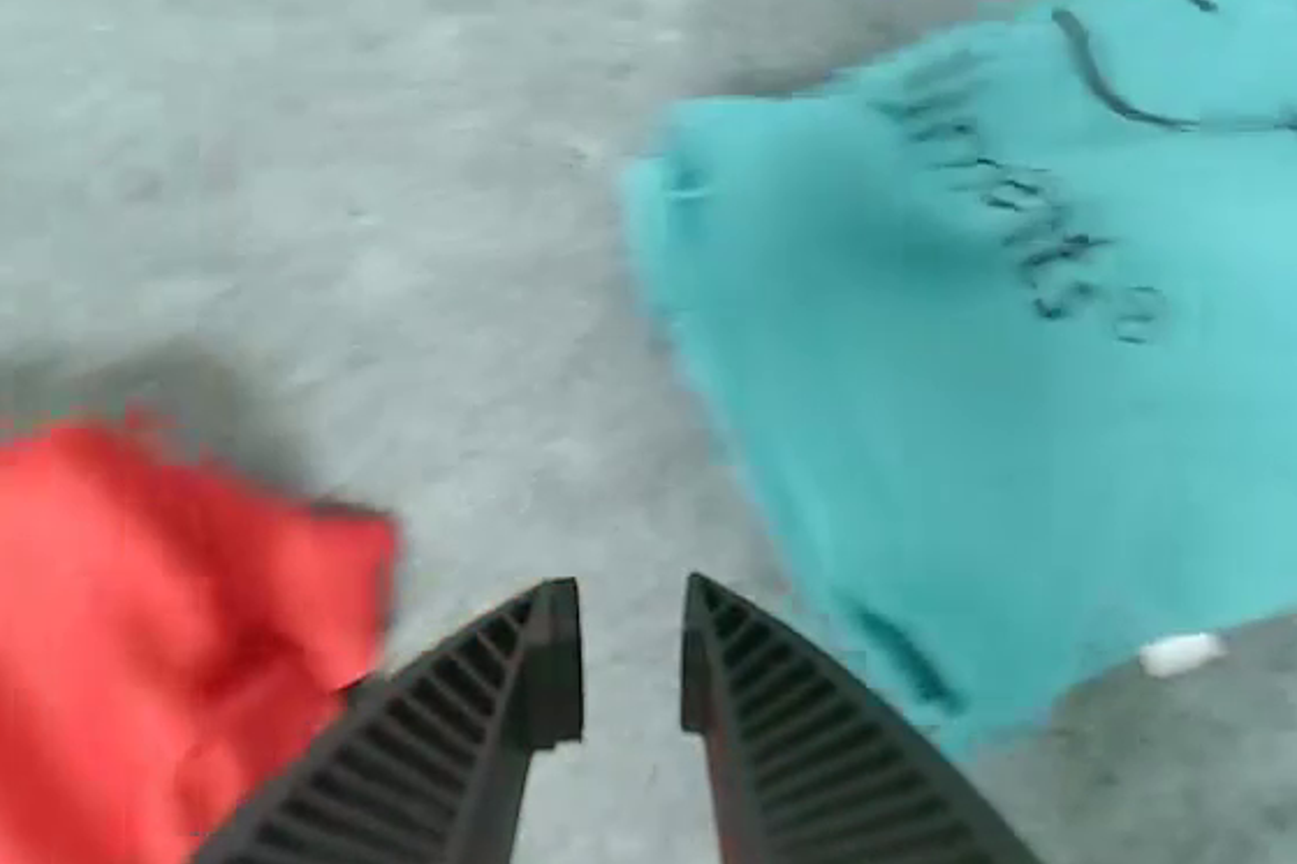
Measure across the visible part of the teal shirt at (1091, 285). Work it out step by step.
Actual span ≈ 14.6 cm
Edges: (988, 20), (1225, 626)
Span in pixels = √((1225 − 988)² + (626 − 20)²) = 651 px
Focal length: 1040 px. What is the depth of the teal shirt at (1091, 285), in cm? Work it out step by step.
Distance from the camera = focal length × actual span ÷ span in pixels = 1040 × 14.6 ÷ 651 = 23.3 cm
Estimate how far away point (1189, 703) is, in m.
0.230
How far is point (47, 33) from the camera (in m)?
0.270
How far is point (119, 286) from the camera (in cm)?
26.2
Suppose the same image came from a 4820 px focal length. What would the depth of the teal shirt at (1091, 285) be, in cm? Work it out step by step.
Distance from the camera = focal length × actual span ÷ span in pixels = 4820 × 14.6 ÷ 651 = 108.1 cm
